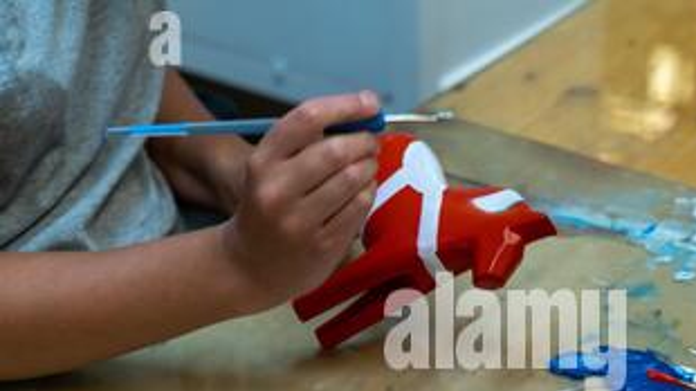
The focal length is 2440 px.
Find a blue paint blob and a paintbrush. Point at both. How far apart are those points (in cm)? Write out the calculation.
Blue paint blob: pixel (634, 378), depth ≈ 128.6 cm
Paintbrush: pixel (268, 124), depth ≈ 122.1 cm
Gap across the image ≈ 22.6 cm
Depth gap = 128.6 - 122.1 = 6.5 cm
Distance = sqrt(gap across the image^2 + depth gap^2) = sqrt(22.6^2 + 6.5^2) = 23.5 cm
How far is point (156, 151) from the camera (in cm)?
145.1
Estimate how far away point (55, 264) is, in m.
1.255
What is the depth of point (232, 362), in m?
1.315
